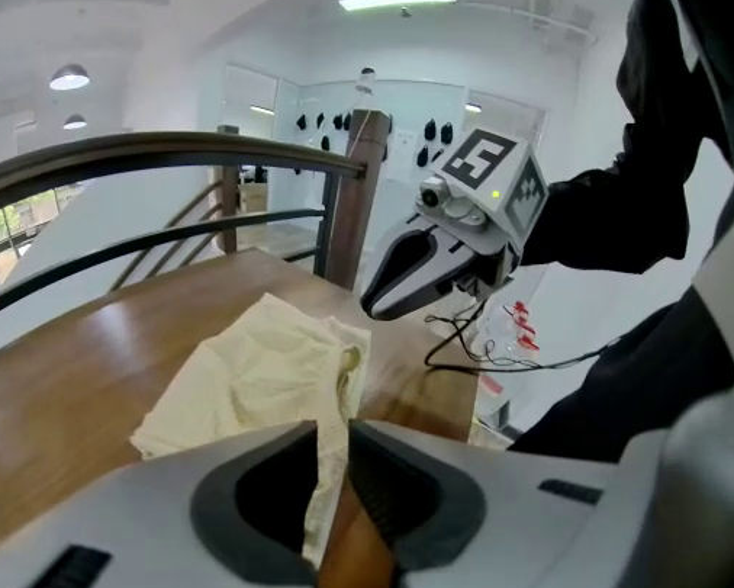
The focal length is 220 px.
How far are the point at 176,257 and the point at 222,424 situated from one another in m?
2.05

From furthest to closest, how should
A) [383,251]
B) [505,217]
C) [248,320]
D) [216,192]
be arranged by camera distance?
[216,192] > [248,320] > [383,251] > [505,217]

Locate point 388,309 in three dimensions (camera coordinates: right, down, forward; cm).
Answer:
(1.9, 1.4, 19.6)

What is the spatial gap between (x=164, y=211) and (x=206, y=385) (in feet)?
6.50

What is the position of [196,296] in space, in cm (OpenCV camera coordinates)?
(-29.7, -0.1, 31.7)

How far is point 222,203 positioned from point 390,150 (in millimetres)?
2144

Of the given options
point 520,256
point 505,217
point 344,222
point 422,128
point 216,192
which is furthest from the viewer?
point 422,128

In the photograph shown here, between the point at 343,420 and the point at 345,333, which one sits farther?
the point at 345,333

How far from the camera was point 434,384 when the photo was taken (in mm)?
284

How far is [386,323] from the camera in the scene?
0.38 metres

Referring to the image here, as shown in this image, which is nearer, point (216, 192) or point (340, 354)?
point (340, 354)

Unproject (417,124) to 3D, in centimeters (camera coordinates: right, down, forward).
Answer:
(66.3, -208.2, 240.2)

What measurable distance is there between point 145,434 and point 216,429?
74 mm

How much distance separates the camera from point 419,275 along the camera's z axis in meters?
0.19

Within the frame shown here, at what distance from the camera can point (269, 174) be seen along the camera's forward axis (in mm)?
3206

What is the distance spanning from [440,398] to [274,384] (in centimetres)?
20.8

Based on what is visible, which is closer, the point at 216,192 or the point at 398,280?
the point at 398,280

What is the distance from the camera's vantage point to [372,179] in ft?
3.39

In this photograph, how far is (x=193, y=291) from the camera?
0.33 meters

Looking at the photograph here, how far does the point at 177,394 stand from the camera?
0.17m

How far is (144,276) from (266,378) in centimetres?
202.7

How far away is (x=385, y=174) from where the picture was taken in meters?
2.79

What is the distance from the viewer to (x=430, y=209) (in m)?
0.21
